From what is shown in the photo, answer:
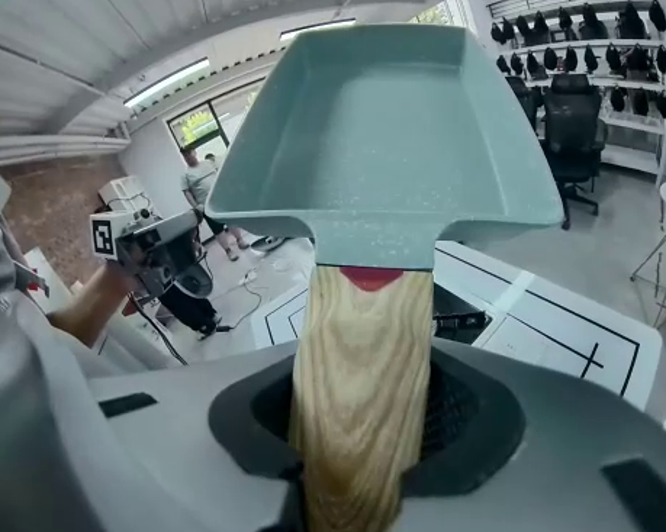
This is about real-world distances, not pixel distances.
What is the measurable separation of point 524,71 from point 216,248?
5.27 m

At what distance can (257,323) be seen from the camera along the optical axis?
0.66 metres

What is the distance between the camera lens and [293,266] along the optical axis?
7.855ft

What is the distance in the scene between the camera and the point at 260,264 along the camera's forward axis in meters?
2.71

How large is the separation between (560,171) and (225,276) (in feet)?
12.09

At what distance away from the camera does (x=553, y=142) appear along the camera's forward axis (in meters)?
1.14

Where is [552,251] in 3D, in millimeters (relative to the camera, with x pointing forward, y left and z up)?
(1102, -1528, 38)

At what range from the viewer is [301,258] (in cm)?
244.1

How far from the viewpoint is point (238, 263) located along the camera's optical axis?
300.9cm

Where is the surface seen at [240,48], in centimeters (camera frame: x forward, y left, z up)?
(240.7, 165.3, 332.9)

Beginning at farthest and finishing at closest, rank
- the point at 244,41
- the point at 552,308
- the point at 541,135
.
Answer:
the point at 244,41 → the point at 541,135 → the point at 552,308

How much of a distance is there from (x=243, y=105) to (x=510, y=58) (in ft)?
15.20

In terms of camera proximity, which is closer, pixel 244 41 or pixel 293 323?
pixel 293 323

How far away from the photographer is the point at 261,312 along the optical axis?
0.69 m

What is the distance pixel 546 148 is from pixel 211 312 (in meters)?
3.55

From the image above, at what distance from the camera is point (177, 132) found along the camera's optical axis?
3484 mm

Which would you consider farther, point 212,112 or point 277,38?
point 212,112
